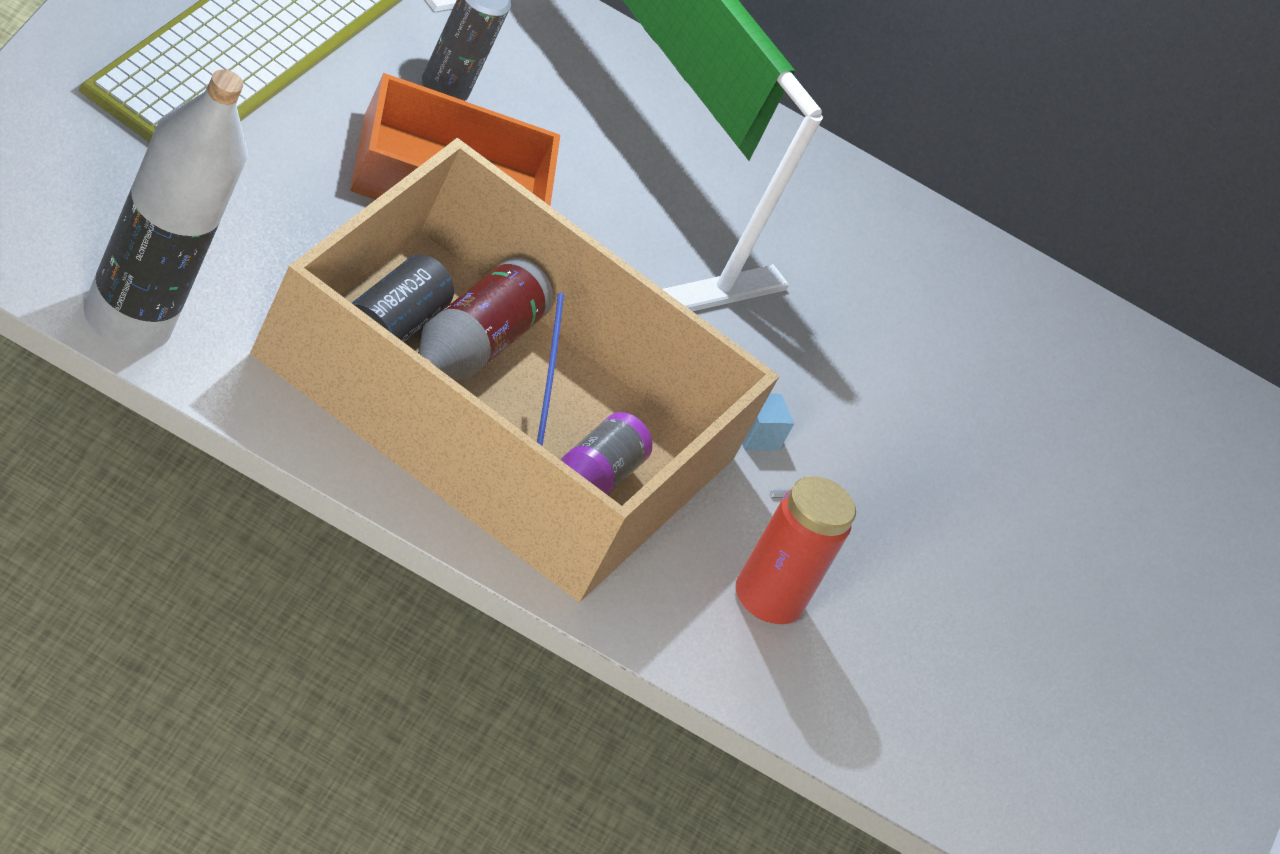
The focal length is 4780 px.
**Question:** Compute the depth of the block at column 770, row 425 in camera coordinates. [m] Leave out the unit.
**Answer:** 4.71

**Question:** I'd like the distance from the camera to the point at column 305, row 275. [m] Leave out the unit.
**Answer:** 4.49

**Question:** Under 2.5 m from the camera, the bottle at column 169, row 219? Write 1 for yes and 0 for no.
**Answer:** 0

